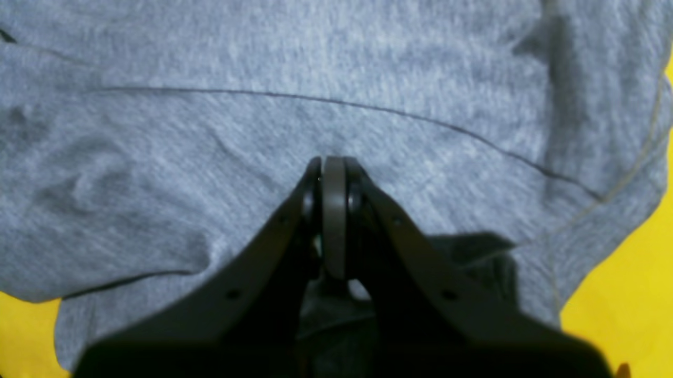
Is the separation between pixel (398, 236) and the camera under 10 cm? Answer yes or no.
Yes
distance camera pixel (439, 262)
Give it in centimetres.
6.8 cm
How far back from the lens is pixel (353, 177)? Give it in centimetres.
10.1 cm
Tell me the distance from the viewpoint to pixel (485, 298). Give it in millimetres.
58 mm
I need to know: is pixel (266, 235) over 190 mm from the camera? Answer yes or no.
No
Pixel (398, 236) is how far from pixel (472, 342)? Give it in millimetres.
33 mm
